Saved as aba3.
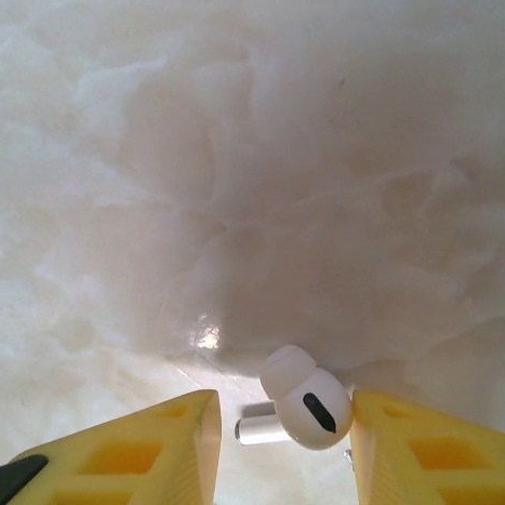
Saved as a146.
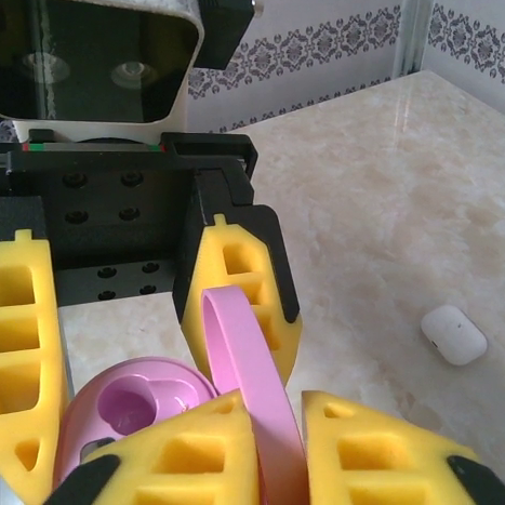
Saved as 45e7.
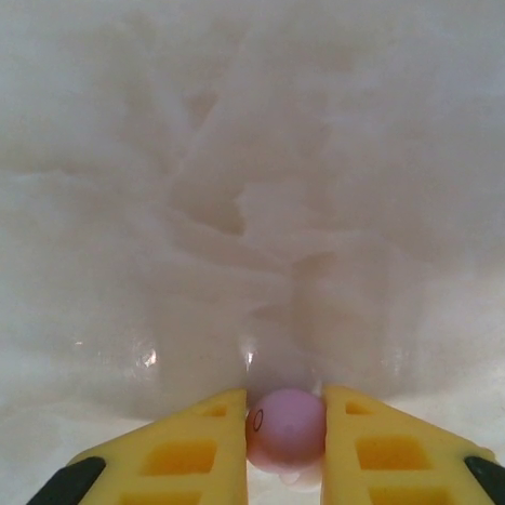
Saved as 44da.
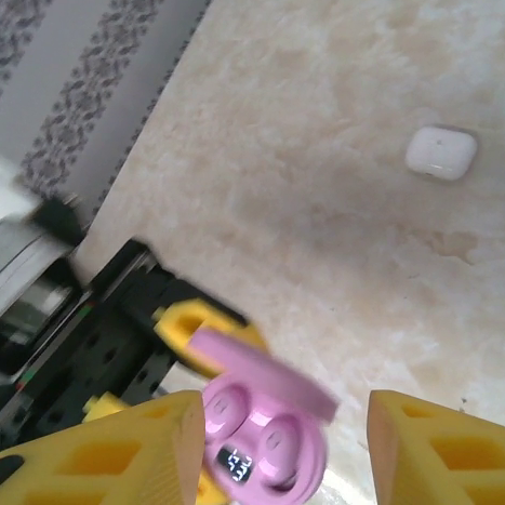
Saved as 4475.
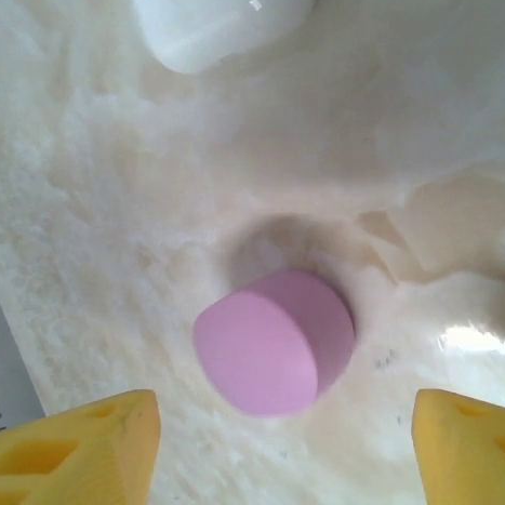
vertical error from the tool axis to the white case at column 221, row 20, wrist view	up by 7.8cm
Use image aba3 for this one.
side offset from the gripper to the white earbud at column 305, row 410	right by 0.4cm
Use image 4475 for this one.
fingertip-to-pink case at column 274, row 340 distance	2.8cm
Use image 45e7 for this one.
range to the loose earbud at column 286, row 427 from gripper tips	1.2cm
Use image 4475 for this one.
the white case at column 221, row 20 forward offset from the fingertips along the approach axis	4.9cm
